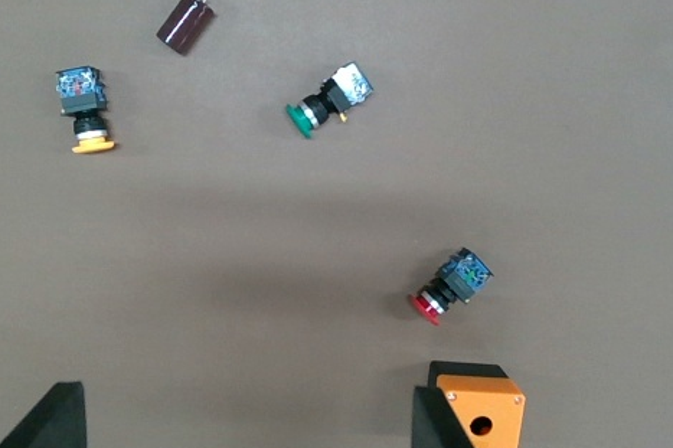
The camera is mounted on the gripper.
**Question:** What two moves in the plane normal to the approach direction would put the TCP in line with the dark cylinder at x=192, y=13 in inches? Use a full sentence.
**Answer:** Along its own axes, the gripper should go toward the dark cylinder at x=192, y=13 by 3.0 inches left and 7.2 inches up.

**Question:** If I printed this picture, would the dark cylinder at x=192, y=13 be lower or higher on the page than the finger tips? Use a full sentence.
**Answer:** The dark cylinder at x=192, y=13 is higher in the picture.

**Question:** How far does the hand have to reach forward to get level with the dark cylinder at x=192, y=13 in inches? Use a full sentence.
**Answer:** Only counting the approach direction, the dark cylinder at x=192, y=13 is forward of the fingertip plane by 14.4 inches.

